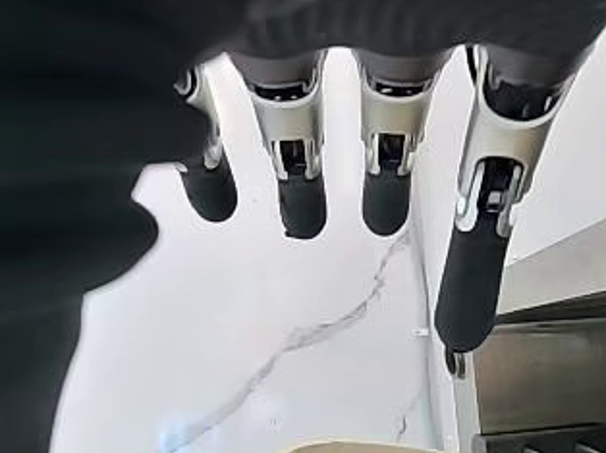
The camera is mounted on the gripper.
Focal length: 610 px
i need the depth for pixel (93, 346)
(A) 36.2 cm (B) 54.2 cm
B
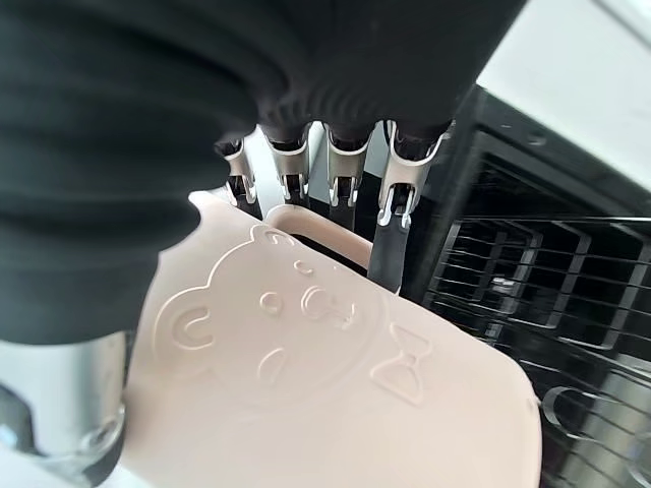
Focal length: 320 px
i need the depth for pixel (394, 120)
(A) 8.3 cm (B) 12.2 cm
A
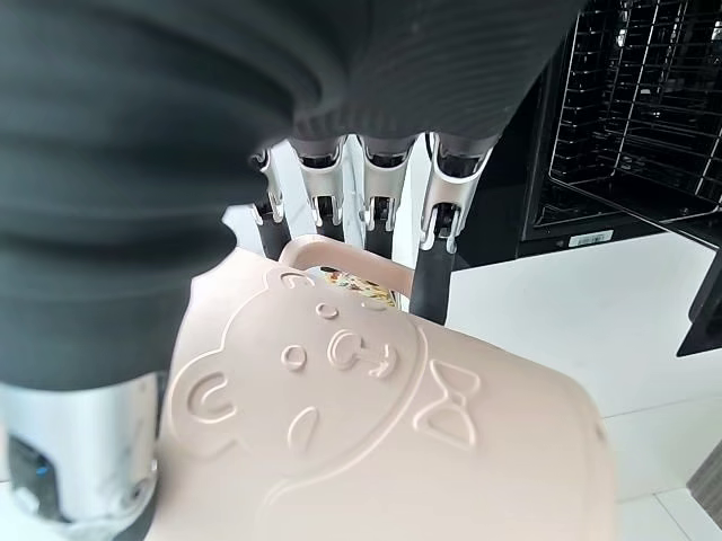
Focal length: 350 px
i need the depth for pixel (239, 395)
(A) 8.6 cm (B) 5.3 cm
A
